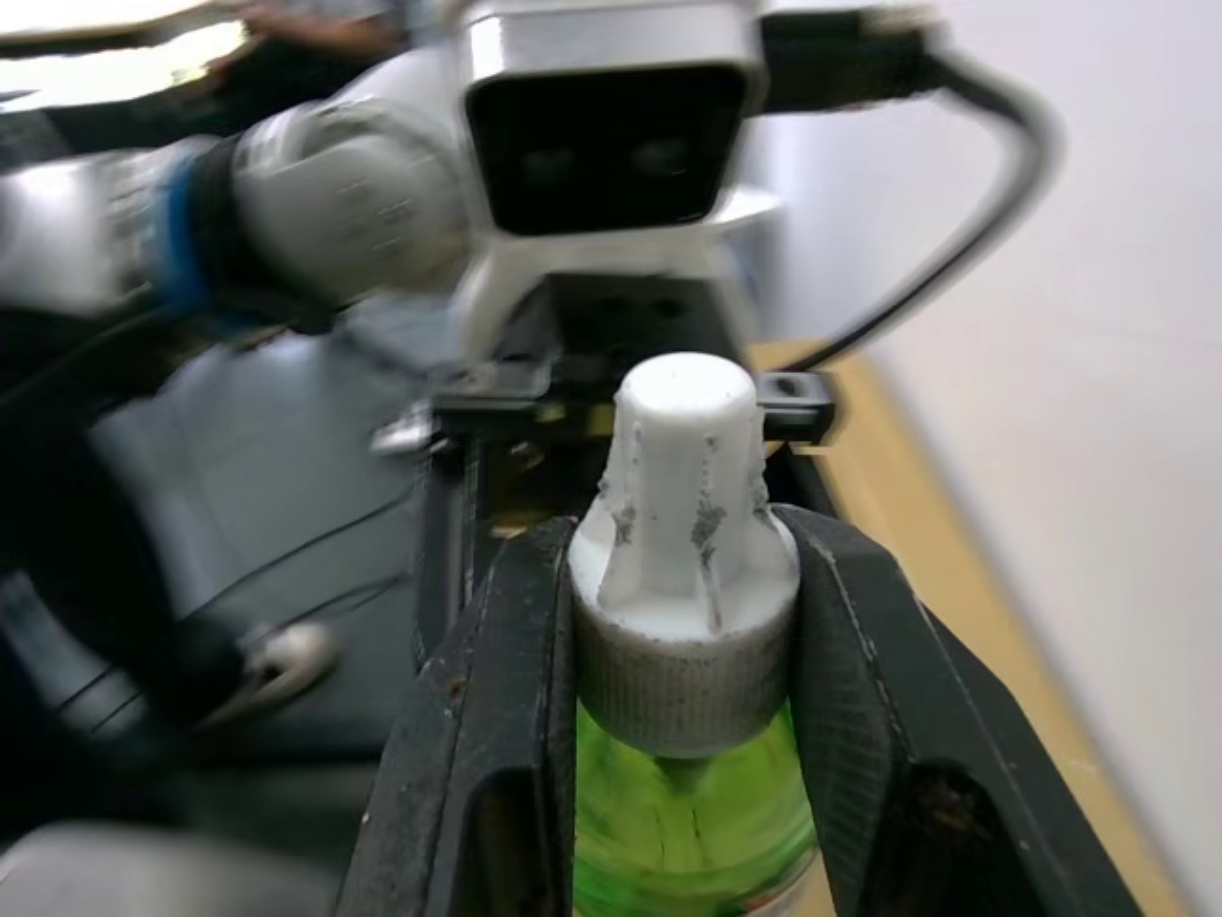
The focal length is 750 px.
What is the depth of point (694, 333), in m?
0.150
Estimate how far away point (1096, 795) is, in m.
0.302
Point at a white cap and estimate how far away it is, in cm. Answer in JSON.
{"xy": [680, 554], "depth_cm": 7.7}
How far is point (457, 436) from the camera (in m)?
0.135
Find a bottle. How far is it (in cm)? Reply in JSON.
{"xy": [663, 705], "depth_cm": 7.9}
